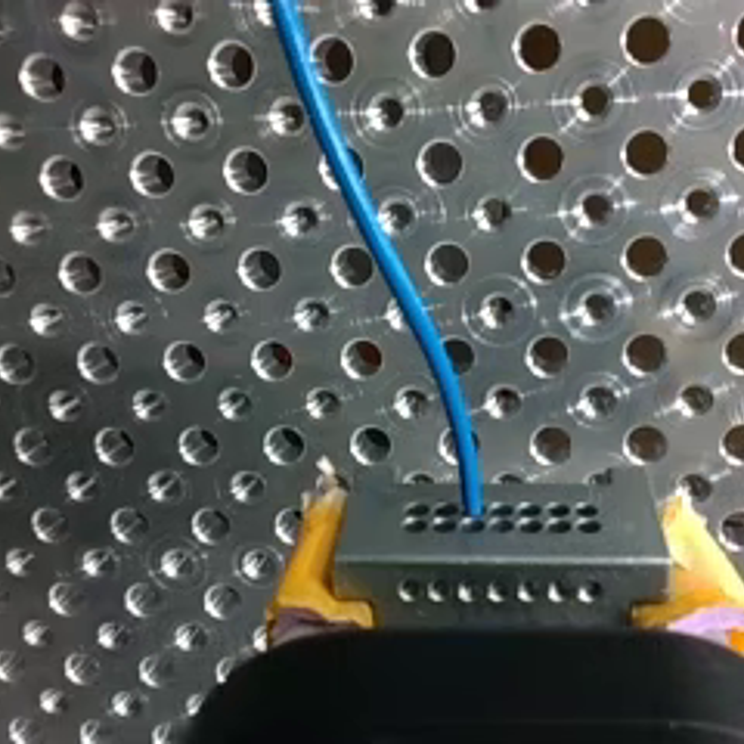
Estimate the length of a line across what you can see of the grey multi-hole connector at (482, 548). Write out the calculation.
Actual span ≈ 4.3 cm
Edge pixels: (339, 548), (664, 548)
Apparent span = 664 − 339 = 325 px
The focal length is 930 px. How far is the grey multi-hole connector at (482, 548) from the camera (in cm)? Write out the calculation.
Depth = focal length × actual span ÷ apparent span = 930 × 4.3 ÷ 325 = 12.3 cm
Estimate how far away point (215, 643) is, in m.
0.229
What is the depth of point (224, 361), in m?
0.204
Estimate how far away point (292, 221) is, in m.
0.194
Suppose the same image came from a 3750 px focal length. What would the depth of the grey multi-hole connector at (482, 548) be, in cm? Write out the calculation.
Depth = focal length × actual span ÷ apparent span = 3750 × 4.3 ÷ 325 = 49.6 cm
